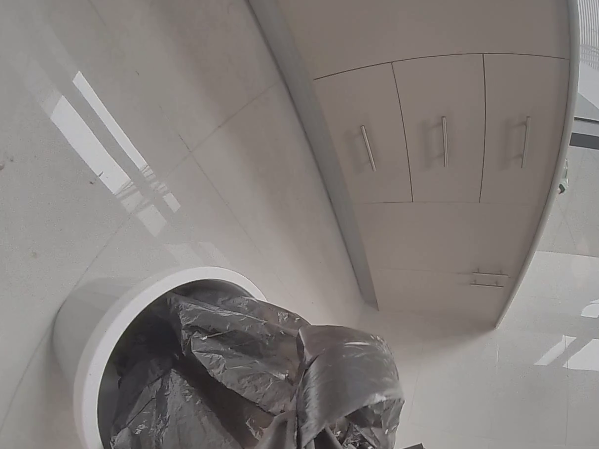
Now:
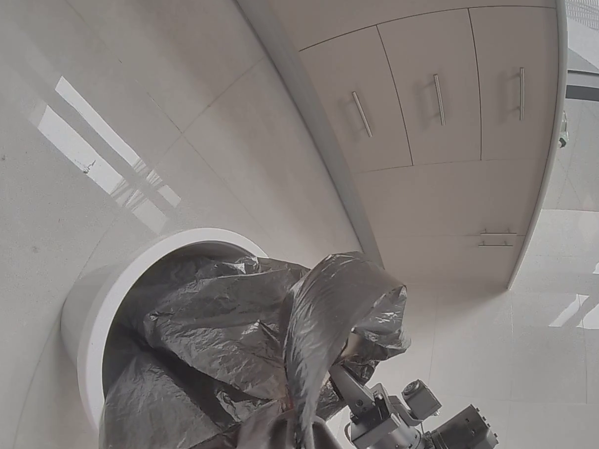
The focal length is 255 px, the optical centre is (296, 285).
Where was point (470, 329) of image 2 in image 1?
[455, 365]
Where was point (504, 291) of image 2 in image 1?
[492, 329]
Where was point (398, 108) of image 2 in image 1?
[404, 146]
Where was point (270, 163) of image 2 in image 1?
[274, 188]
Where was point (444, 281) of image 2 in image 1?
[434, 315]
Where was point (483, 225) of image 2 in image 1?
[476, 264]
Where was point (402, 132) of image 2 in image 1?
[405, 170]
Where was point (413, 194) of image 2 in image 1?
[410, 229]
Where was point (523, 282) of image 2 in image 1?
[511, 322]
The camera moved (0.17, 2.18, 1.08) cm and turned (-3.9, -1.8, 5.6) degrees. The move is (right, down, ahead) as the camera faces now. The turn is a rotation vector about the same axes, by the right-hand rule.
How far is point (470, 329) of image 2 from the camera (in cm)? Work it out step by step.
Match in image 1: (455, 365)
Lens distortion: too large to triangulate
Depth by eye ≈ 112.5 cm
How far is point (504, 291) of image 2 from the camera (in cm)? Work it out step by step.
Match in image 1: (492, 329)
Lens distortion: too large to triangulate
Depth by eye ≈ 112.1 cm
